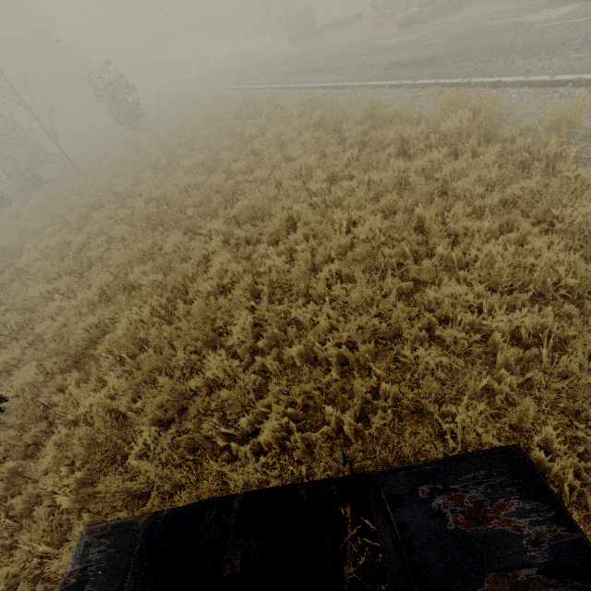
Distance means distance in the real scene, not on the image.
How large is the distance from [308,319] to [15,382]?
18.3ft

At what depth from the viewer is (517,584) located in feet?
5.74

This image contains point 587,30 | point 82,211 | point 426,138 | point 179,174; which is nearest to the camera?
point 426,138

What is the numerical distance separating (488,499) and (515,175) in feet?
17.0

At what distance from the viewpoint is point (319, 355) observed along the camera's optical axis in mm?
4082

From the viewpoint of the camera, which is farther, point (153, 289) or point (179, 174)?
point (179, 174)

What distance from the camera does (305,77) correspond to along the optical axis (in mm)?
17203

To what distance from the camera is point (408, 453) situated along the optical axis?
10.0ft

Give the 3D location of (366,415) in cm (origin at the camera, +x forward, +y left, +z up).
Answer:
(361, -86, -146)

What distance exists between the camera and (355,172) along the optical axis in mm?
7344

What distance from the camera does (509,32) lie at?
1011 cm

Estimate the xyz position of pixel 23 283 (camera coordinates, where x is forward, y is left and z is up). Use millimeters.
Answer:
(10055, 9253, 393)

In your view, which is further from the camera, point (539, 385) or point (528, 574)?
point (539, 385)

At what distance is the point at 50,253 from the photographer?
980 cm

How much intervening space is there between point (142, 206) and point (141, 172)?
512 cm

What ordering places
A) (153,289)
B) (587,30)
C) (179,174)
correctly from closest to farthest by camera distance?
(153,289)
(587,30)
(179,174)

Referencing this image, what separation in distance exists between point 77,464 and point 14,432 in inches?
71.0

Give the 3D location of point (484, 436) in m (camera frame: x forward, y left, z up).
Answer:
(2.74, -1.75, -1.31)

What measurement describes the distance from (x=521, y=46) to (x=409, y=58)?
451 cm

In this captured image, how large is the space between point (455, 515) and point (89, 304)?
26.4ft

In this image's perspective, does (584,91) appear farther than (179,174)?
No

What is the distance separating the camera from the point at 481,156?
18.6 ft

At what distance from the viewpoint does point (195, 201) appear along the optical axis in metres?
9.40
